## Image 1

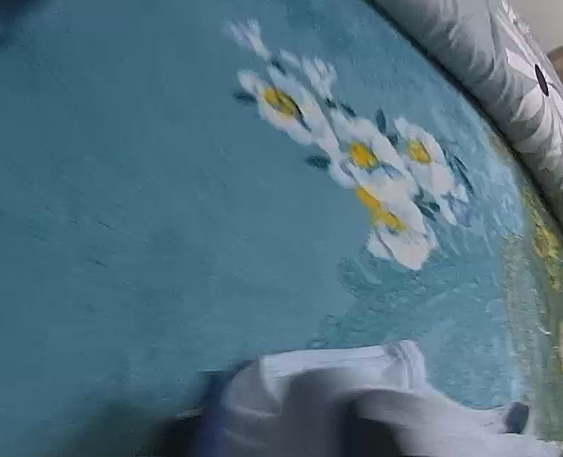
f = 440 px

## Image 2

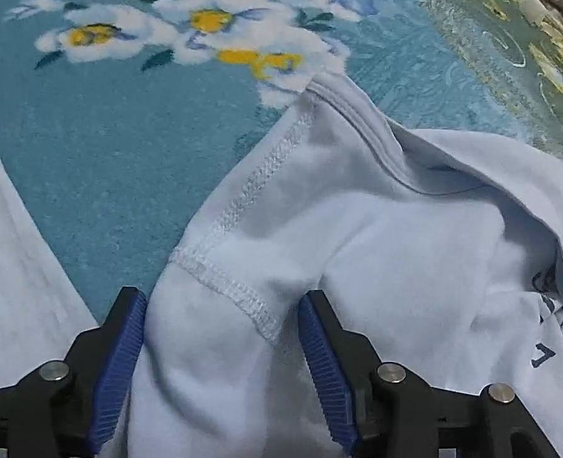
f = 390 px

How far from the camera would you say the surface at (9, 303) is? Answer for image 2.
roughly 10.0 cm
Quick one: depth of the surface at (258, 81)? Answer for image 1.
roughly 23.3 cm
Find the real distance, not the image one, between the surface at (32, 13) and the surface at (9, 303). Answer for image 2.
roughly 15.4 cm
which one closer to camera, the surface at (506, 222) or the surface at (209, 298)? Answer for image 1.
the surface at (209, 298)
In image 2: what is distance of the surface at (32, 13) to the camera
roughly 14.7 cm
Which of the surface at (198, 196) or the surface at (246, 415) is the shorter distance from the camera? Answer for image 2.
the surface at (246, 415)
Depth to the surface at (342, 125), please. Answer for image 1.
roughly 27.0 cm
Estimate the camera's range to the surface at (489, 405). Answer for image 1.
roughly 27.2 cm
